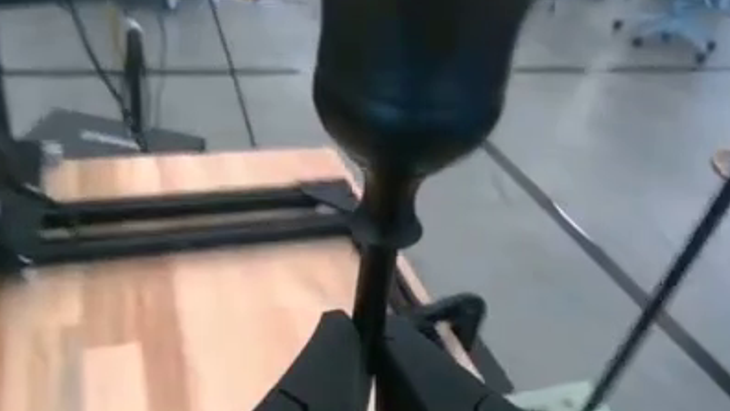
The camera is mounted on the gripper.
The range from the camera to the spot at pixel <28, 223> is 51.5 centimetres.
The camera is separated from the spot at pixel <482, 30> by 7.8 centimetres.
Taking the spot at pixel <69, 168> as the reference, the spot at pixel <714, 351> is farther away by 130.9 centimetres.
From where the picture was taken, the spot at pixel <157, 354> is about 46.1 centimetres away.
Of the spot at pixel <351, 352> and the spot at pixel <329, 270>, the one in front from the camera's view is the spot at pixel <351, 352>.
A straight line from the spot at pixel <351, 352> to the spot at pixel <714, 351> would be 219.6 centimetres long.
